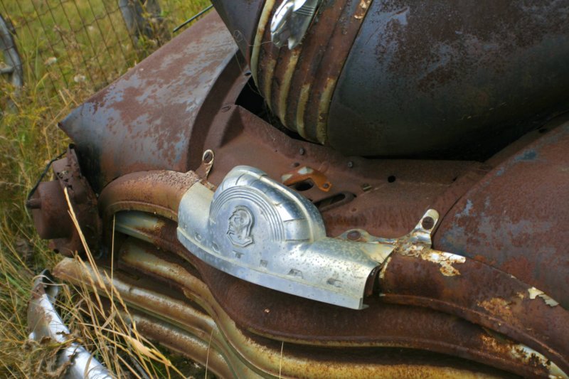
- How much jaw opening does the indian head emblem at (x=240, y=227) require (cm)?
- 4.0cm
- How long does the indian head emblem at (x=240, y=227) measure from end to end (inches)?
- Roughly 2.8in at its longest.
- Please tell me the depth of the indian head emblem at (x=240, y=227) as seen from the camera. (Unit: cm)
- I'd say 188.5cm.
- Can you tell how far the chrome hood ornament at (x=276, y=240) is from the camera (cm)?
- Somewhere near 185.1cm.
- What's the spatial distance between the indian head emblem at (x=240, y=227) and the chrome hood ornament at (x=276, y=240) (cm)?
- About 7.5cm, straight-line.
